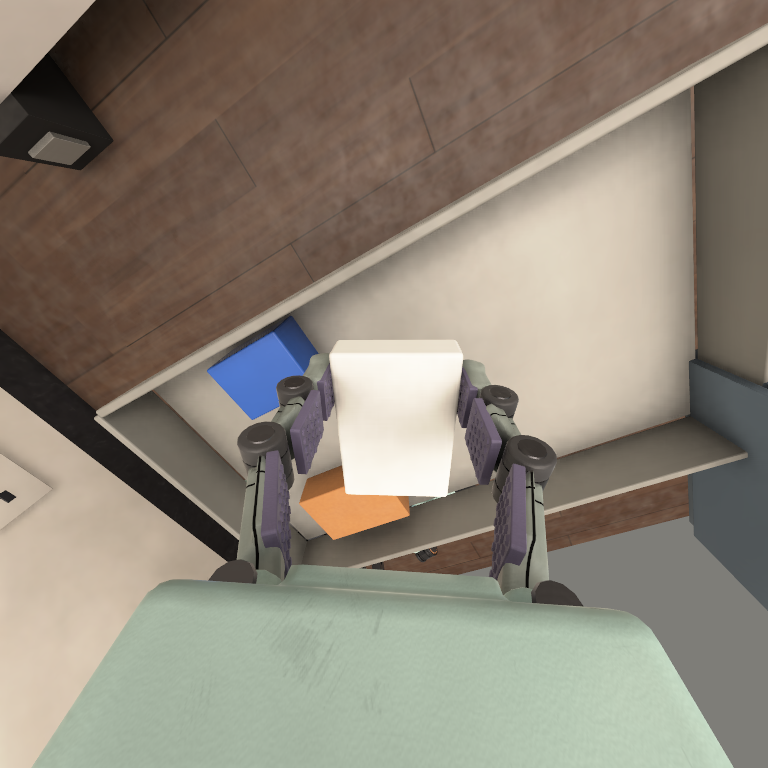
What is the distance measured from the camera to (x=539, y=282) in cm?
25.7

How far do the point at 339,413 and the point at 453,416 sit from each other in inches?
2.20

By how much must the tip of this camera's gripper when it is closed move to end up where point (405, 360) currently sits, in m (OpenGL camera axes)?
(0.004, 0.014, 0.012)

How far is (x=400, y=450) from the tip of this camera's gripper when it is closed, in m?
0.034

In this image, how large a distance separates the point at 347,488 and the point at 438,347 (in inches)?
3.81

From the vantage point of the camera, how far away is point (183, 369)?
9.36 inches

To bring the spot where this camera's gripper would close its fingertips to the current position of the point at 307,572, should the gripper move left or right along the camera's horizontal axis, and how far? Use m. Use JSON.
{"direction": "left", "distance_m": 0.019}

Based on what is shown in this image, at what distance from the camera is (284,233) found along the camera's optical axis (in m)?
0.747

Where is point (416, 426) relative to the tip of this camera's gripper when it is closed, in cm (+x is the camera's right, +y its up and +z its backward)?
(1.1, -1.8, -0.5)

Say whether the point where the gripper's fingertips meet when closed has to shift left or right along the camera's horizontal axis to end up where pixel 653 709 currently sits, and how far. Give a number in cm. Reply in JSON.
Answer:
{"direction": "right", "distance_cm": 2.7}

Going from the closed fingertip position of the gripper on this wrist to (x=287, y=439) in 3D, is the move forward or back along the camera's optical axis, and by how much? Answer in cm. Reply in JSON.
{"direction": "back", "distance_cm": 3.2}

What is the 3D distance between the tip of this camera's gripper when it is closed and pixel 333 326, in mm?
161

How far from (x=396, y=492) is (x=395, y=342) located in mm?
87

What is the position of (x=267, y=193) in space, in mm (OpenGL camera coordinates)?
(-284, 464, -706)

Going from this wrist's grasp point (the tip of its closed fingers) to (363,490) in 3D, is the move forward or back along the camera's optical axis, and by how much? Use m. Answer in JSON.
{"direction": "forward", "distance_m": 0.028}

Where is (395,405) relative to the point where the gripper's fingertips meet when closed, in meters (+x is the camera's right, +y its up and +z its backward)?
(0.000, -0.007, 0.000)

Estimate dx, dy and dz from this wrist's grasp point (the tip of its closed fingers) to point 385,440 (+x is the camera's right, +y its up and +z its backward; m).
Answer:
(-0.005, -0.026, -0.010)

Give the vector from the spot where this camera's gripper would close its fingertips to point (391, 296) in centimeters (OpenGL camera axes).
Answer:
(0.1, 8.4, -12.5)

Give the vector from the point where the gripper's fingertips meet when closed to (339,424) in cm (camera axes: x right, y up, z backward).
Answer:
(-2.8, -1.7, -0.7)

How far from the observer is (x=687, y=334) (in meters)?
0.277
